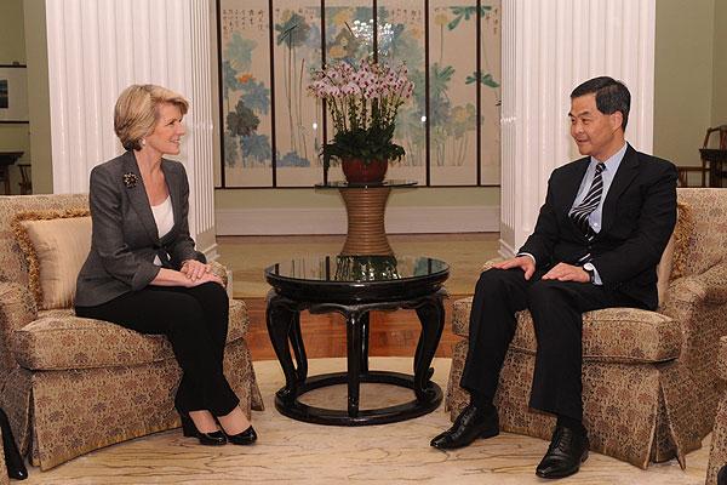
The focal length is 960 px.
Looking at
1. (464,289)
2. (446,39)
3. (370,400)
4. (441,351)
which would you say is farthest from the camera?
(446,39)

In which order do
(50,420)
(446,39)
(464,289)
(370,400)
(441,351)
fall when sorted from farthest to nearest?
1. (446,39)
2. (464,289)
3. (441,351)
4. (370,400)
5. (50,420)

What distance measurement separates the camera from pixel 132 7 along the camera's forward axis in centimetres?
515

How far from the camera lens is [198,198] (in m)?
5.57

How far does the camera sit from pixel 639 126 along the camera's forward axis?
210 inches

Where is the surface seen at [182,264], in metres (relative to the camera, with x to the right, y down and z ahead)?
(-0.70, 0.09, 3.72)

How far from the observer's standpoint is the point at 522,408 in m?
3.49

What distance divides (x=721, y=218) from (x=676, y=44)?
755 cm

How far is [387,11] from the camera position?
10289 mm

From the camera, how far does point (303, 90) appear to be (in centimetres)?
1033

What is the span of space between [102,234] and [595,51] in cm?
305

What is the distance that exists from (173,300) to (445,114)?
7.29 metres

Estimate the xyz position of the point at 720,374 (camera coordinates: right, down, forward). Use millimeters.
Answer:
(1016, 374, 2742)

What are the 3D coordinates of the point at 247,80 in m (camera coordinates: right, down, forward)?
(-1.24, -1.73, 10.29)

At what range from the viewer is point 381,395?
4121 millimetres

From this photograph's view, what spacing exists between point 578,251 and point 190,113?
263 centimetres

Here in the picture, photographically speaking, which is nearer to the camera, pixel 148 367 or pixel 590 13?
pixel 148 367

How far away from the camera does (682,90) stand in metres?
10.7

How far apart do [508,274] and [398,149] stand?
374 centimetres

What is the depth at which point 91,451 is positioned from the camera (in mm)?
3410

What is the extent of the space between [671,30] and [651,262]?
7.97 meters

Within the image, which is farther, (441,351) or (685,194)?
(441,351)

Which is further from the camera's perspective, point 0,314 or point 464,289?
point 464,289
